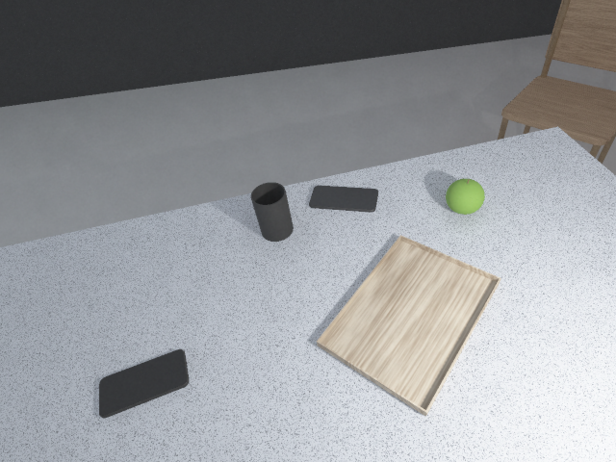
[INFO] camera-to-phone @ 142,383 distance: 0.695 meters
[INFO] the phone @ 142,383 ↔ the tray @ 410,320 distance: 0.476 meters
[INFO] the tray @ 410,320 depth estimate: 0.721 meters
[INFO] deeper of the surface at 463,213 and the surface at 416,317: The surface at 463,213
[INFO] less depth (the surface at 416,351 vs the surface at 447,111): The surface at 416,351
